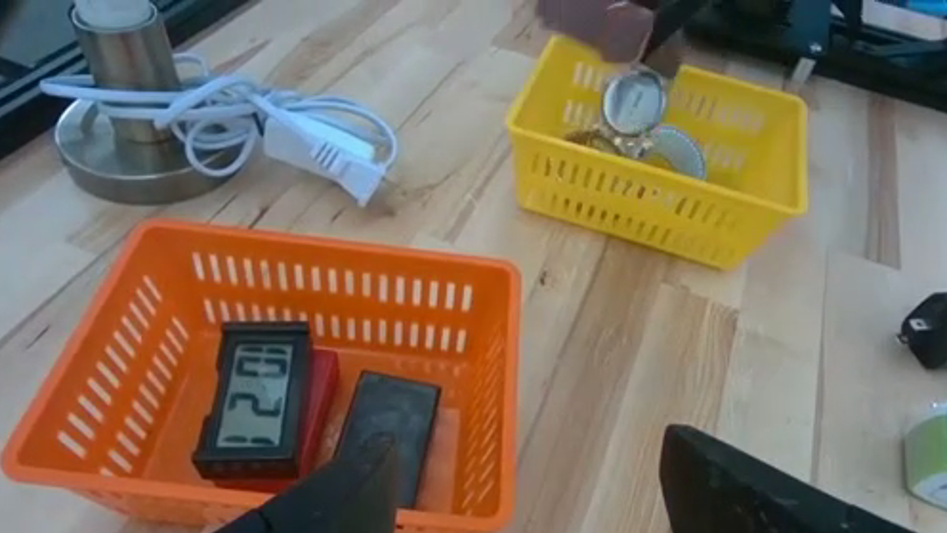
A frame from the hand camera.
### The black digital clock narrower than 6 cm? (yes/no)
yes

### Which side of the image would the orange basket located at 407,308 move toward on its way to the yellow basket located at 695,218, the left or the right?
right

### The black digital clock is the target. Which way does the orange basket located at 407,308 have to move in the image to reach it, right or left?
left

